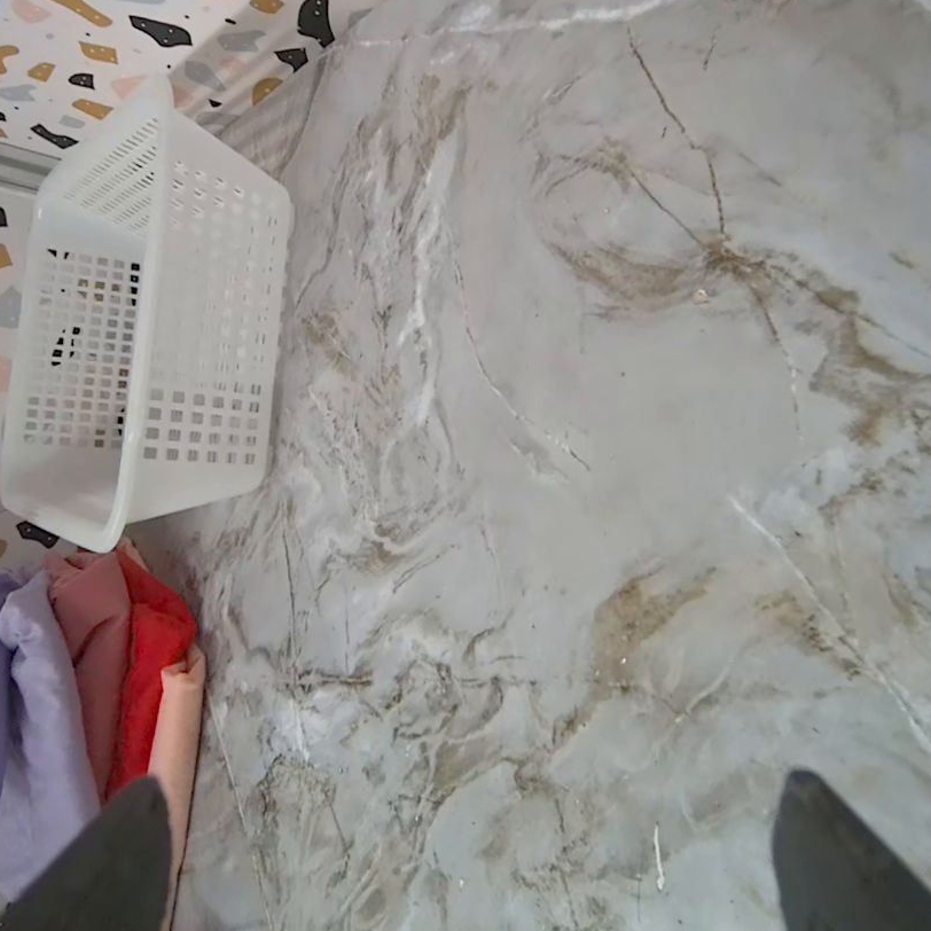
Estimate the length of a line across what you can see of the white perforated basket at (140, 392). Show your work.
Physical size ≈ 21.5 cm
Opposite edges: (126, 523), (175, 113)
Size in the image = √((175 − 126)² + (523 − 113)²) = 413 px
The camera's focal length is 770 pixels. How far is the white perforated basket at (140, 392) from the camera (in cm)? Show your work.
Depth = focal length × physical size ÷ size in the image = 770 × 21.5 ÷ 413 = 40.1 cm
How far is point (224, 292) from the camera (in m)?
0.47
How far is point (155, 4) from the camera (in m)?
0.52
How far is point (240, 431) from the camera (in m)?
0.48
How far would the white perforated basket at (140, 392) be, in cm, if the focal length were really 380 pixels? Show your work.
Depth = focal length × physical size ÷ size in the image = 380 × 21.5 ÷ 413 = 19.8 cm
